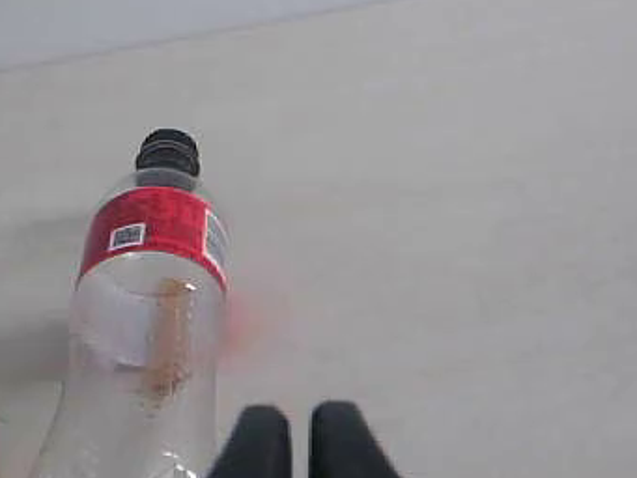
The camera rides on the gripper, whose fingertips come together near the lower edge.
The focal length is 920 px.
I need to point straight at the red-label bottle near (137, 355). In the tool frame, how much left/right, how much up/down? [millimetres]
Left by 64 millimetres and down by 105 millimetres
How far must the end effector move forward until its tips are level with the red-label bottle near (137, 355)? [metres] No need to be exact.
0.22 metres
